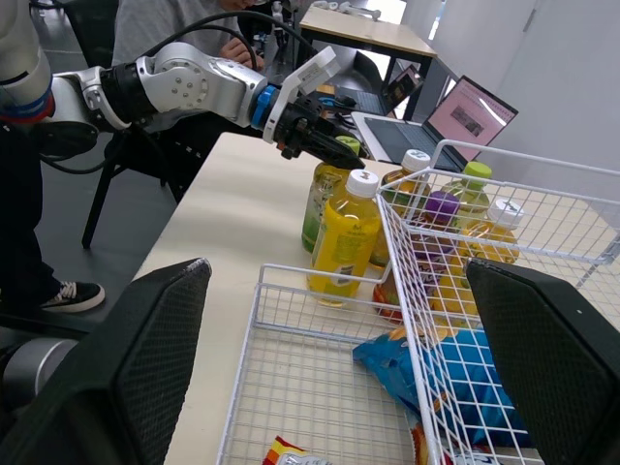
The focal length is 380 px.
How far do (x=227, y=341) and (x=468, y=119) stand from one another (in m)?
1.047

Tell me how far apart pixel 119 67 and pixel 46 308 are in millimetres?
1021

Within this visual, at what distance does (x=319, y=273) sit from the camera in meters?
0.345

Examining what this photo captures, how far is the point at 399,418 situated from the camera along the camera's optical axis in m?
0.318

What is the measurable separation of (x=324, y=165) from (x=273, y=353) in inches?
7.93

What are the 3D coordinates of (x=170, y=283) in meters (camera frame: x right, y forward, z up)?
(-0.029, 0.076, -0.010)

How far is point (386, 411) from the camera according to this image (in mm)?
323

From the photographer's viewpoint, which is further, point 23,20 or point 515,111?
point 515,111

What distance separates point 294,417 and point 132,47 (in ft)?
2.896

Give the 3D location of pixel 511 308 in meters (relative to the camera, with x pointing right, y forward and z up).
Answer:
(0.043, 0.082, -0.016)

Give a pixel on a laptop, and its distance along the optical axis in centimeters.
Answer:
(465, 110), 115.3 centimeters

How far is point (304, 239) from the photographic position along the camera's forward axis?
48.1 centimetres

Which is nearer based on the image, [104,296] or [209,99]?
[209,99]

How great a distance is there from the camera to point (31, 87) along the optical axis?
331 millimetres

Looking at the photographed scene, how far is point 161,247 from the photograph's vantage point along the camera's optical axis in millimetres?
443

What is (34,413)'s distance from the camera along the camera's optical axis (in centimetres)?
5.2

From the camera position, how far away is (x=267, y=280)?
43.0 centimetres

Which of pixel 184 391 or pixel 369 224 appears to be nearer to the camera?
pixel 184 391
